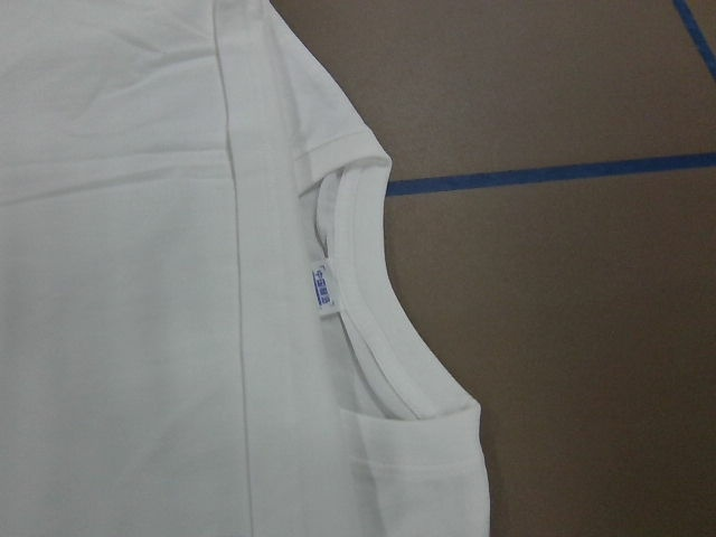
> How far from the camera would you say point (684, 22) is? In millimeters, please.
382 millimeters
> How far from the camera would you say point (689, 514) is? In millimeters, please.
242 millimeters
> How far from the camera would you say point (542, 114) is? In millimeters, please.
336 millimeters
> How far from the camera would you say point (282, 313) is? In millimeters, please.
262 millimeters
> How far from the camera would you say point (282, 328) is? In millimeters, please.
259 millimeters
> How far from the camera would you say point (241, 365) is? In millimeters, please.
252 millimeters
